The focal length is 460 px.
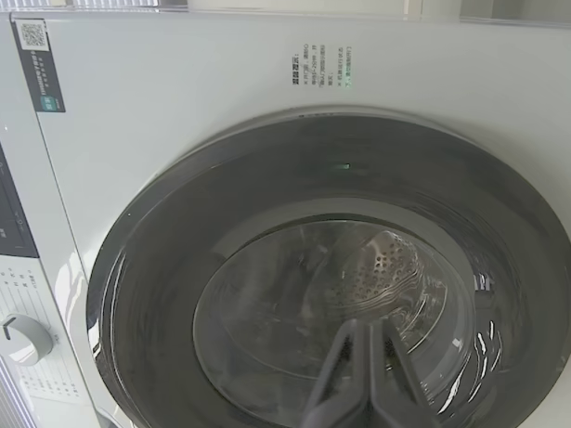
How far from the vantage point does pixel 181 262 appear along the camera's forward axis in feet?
1.363

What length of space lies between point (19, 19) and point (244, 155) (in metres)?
0.192

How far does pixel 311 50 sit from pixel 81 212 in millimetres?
245

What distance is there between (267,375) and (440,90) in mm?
362

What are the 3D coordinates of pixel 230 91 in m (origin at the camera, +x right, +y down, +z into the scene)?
(-0.042, -0.095, 0.395)

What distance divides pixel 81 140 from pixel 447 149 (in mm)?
297

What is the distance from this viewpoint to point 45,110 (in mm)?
410

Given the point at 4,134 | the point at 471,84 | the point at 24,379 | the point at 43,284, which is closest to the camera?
the point at 471,84

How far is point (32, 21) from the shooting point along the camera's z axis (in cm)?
38.6

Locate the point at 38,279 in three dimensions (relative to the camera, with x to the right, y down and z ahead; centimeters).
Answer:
(-23.7, 6.6, 47.2)

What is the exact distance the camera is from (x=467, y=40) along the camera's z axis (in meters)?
0.366

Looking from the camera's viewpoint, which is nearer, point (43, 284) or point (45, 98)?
point (45, 98)

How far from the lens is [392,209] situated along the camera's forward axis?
390 mm

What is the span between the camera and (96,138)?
1.362 feet

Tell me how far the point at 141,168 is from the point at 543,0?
94.8cm

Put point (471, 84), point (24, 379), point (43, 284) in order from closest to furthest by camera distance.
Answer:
point (471, 84) < point (43, 284) < point (24, 379)

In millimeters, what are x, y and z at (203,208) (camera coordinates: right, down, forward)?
(-65, -3, 385)

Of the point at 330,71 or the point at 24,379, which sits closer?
the point at 330,71

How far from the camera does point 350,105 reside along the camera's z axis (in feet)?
1.280

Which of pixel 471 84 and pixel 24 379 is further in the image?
pixel 24 379

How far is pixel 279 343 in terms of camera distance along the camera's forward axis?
0.522m

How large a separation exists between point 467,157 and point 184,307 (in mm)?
290

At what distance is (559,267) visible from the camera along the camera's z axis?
1.251 ft
